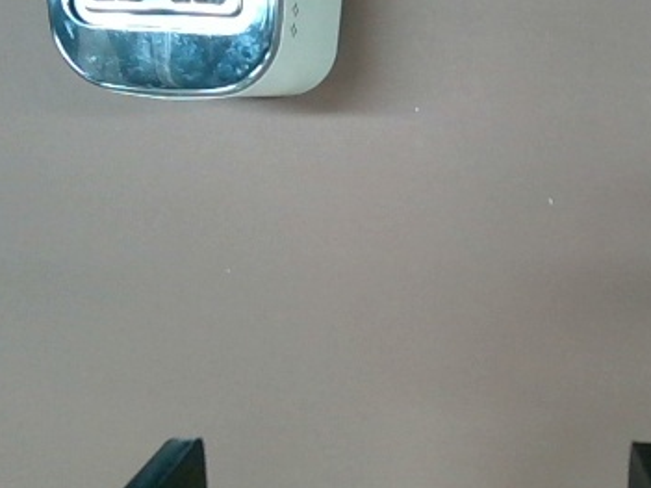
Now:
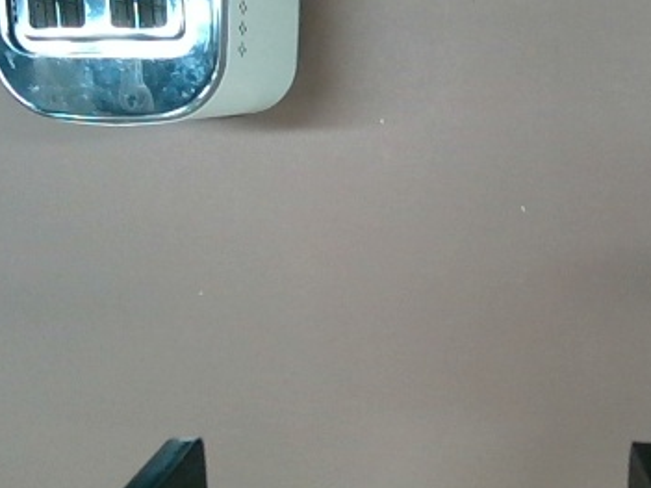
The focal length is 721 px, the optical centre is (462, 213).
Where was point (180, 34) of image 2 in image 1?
[237, 12]
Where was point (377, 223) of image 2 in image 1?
[407, 209]
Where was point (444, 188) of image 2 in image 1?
[474, 177]
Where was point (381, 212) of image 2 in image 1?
[411, 198]
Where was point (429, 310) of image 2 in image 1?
[453, 297]
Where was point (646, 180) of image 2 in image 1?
out of view
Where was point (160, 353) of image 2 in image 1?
[186, 328]
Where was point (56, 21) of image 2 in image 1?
out of view
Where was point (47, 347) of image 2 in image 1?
[74, 317]
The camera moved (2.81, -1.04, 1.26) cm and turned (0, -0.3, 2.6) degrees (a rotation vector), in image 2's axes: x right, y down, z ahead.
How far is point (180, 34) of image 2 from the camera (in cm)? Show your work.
In image 1: (237, 12)
Lens distortion: small
With the camera's turn undone = (237, 12) rotated by (0, 0.3, -2.6) degrees = (232, 23)
Parallax in x = 232 - 180 = 52 px
Pixels from centre = 232 - 462 = -230 px
Depth = (focal length × move right - pixels from centre × move ahead) / parallax = (721 × 2.81 - (-230) × 1.26) / 52 = (2026.01 - (-289.8)) / 52 = 2315.81 / 52 = 44.5 cm
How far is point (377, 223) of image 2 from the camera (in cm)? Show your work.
In image 1: (407, 209)
Lens distortion: small
With the camera's turn undone = (407, 209) rotated by (0, 0.3, -2.6) degrees = (411, 211)
Parallax in x = 411 - 377 = 34 px
Pixels from centre = 411 - 462 = -51 px
Depth = (focal length × move right - pixels from centre × move ahead) / parallax = (721 × 2.81 - (-51) × 1.26) / 34 = (2026.01 - (-64.26)) / 34 = 2090.27 / 34 = 61.5 cm
